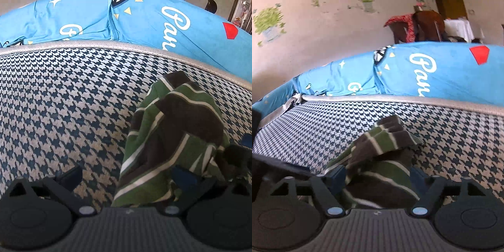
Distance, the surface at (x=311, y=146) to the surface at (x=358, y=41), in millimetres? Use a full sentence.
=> The straight-line distance between the surface at (x=311, y=146) and the surface at (x=358, y=41) is 1530 mm.
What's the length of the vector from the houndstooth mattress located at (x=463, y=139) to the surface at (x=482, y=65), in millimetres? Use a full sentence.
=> The 3D distance between the houndstooth mattress located at (x=463, y=139) and the surface at (x=482, y=65) comes to 216 mm.
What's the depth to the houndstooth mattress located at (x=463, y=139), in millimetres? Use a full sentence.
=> Along the camera's viewing axis, the houndstooth mattress located at (x=463, y=139) is 248 mm out.
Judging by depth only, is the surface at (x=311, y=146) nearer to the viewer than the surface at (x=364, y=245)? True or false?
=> false
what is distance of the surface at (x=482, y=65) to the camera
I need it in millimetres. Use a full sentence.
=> In this image, the depth of the surface at (x=482, y=65) is roughly 277 mm.
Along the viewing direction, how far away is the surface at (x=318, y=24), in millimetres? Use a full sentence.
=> The surface at (x=318, y=24) is at a depth of 1158 mm.
